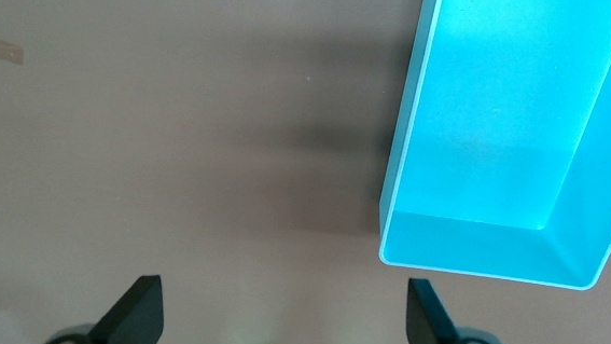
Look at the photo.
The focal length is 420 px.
How far is the turquoise bin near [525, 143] displaced sideways from the gripper fingers? Measure in cm. -> right: 26.6
Is moving up or moving down in the wrist cam view what aims the gripper at the turquoise bin? -> up
